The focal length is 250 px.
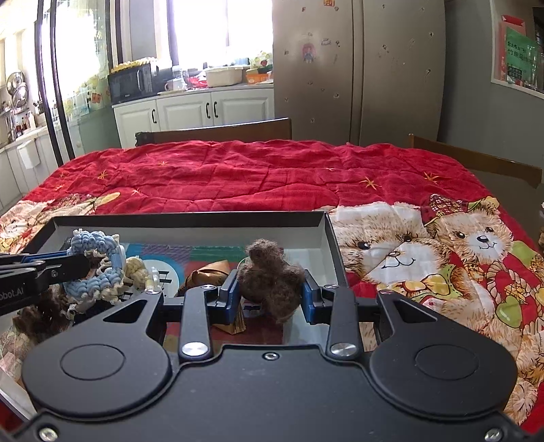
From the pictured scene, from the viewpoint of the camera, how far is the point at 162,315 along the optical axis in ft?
0.266

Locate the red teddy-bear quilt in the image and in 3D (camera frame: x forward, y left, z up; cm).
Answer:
[238,173], at (36.8, 4.6, 5.9)

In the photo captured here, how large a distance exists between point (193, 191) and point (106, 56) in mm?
2243

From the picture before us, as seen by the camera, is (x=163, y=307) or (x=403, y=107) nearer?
(x=163, y=307)

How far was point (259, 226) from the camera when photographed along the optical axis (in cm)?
22.3

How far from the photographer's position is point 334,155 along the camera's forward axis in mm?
425

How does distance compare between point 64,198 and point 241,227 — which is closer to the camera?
point 241,227

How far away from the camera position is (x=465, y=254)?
0.205 m

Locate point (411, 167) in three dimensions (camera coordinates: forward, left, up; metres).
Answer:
(0.388, -0.245, 0.081)

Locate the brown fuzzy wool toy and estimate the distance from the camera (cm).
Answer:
(270, 275), 12.3 cm

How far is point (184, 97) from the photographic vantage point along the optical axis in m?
1.570

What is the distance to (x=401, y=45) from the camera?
3.008ft

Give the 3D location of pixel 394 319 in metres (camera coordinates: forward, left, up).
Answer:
(0.067, -0.039, -0.033)

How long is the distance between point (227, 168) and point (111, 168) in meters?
0.253

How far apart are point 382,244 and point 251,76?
1708 millimetres

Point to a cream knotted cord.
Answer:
[136,267]

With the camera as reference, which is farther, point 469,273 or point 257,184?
point 257,184

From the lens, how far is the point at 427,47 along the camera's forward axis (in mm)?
888

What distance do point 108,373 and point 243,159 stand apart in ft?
1.303

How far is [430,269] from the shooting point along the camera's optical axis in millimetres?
198
